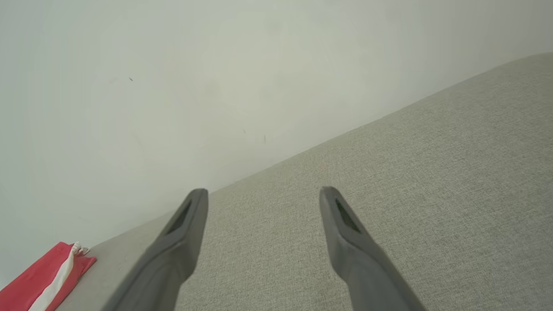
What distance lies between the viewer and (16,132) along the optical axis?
0.68 metres

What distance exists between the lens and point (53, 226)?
0.80 m

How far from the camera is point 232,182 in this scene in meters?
0.70

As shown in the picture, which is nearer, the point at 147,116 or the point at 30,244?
the point at 147,116

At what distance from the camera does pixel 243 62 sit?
587mm

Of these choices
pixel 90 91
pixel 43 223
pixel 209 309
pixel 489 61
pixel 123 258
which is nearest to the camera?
pixel 209 309

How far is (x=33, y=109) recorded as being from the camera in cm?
65.6

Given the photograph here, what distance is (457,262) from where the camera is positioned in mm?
190

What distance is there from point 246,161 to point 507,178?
516 millimetres

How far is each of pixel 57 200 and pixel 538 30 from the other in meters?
1.18

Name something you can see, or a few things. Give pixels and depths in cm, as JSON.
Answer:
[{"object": "garment", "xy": [17, 309], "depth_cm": 41.4}]

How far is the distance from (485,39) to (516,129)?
1.175ft

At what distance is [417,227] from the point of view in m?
0.23

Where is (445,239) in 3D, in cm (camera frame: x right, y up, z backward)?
(13.1, -6.5, -20.9)

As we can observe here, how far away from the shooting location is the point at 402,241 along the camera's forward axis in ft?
0.73

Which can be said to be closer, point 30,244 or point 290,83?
point 290,83

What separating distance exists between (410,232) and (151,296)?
21.9cm

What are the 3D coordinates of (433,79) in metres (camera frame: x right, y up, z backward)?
(0.312, 0.151, -0.572)
